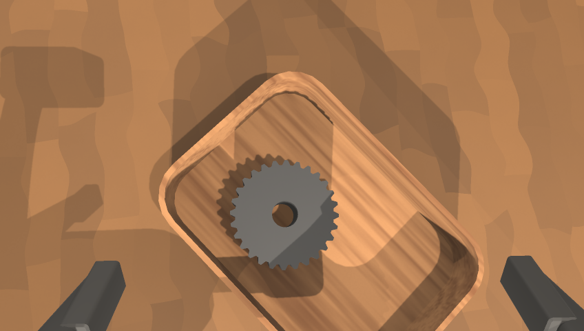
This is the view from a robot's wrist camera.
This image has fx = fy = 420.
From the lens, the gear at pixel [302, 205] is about 7.8 inches away.
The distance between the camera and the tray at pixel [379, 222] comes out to 8.8 inches.
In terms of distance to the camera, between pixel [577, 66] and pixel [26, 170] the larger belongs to pixel [577, 66].
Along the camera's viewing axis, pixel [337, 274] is 8.5 inches out.
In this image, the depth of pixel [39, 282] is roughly 8.1 inches.
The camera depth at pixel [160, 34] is 9.1 inches.
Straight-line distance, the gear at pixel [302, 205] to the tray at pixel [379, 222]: 1.9 inches.
